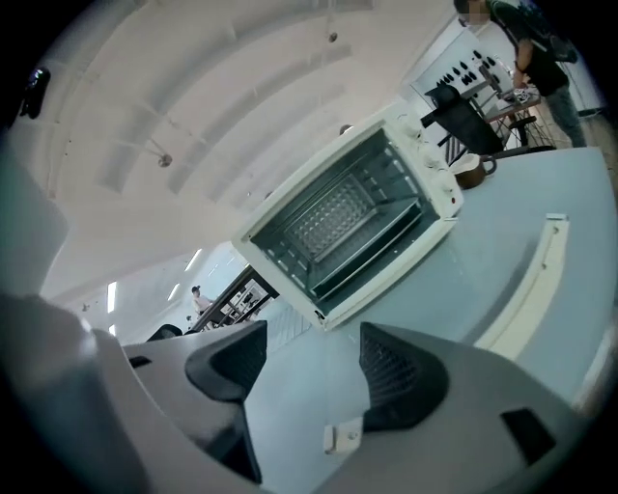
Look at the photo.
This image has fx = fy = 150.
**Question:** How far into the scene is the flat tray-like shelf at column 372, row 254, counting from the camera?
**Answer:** Looks like 32.2 centimeters.

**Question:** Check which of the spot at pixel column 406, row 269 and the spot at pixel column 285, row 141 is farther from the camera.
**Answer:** It would be the spot at pixel column 285, row 141.

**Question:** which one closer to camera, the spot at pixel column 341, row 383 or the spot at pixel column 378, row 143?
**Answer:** I'd say the spot at pixel column 341, row 383.

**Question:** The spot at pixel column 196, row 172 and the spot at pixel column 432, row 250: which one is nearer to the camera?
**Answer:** The closer one is the spot at pixel column 432, row 250.

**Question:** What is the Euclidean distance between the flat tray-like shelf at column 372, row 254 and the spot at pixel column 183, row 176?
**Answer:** approx 423.2 centimeters

